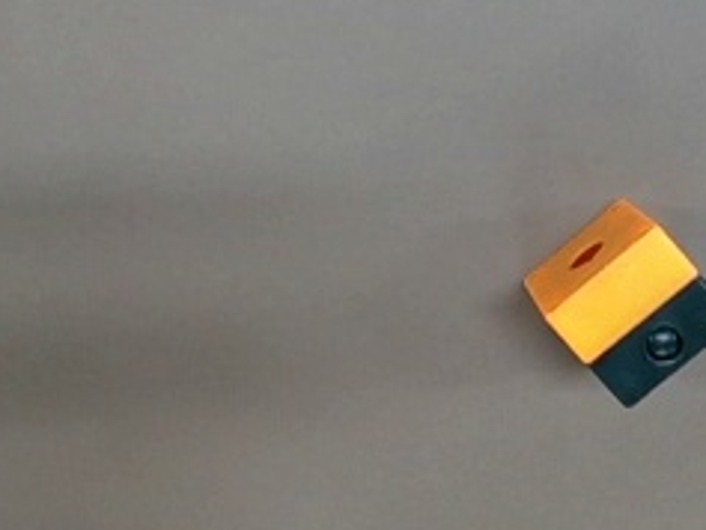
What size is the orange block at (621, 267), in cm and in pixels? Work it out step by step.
Actual size ≈ 7.1 cm
Endpoints: (551, 327), (663, 233)
Size in the image = √((663 − 551)² + (327 − 233)²) = 146 px
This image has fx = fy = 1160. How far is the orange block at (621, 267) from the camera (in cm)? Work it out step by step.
Distance from the camera = focal length × actual size ÷ size in the image = 1160 × 7.1 ÷ 146 = 56.4 cm
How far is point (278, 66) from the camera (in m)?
0.63
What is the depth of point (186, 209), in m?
0.64
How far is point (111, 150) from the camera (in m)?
0.64
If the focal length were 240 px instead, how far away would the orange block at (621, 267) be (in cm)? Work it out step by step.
Distance from the camera = focal length × actual size ÷ size in the image = 240 × 7.1 ÷ 146 = 11.7 cm
